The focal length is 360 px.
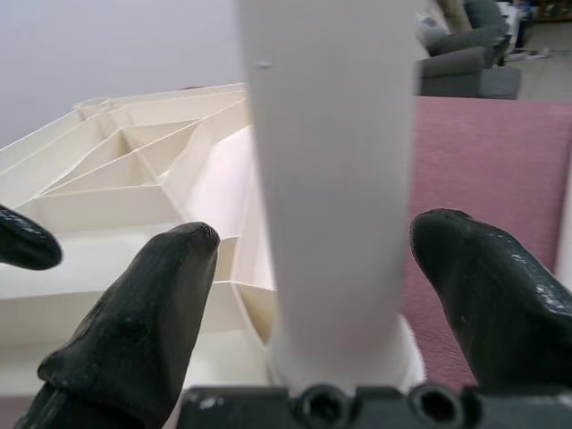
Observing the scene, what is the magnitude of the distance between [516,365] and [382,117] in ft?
0.171

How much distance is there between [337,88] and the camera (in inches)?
2.81

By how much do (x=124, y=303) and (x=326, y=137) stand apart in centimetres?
4.9

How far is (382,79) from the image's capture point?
72mm

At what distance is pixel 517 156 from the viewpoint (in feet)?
1.128

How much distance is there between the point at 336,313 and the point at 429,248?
1.18 inches

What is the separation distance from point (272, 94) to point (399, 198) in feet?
0.121

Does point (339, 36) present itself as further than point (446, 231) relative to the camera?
No

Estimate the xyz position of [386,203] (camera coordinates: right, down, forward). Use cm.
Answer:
(2.2, -0.2, 8.0)

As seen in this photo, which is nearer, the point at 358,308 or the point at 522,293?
the point at 522,293

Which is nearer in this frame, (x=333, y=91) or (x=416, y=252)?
(x=333, y=91)

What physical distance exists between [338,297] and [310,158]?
0.039m

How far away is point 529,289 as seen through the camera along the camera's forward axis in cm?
6.3

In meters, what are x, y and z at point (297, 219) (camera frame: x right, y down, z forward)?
(0.002, 0.002, 0.087)

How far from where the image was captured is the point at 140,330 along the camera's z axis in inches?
2.36

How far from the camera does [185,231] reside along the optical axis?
93mm

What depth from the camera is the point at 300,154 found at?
0.078m

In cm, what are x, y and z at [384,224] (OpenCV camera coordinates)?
(2.2, 0.3, 8.1)

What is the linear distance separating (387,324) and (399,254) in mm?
26

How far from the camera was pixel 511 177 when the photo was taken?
0.311 m

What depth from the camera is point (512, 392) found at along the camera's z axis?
53 millimetres
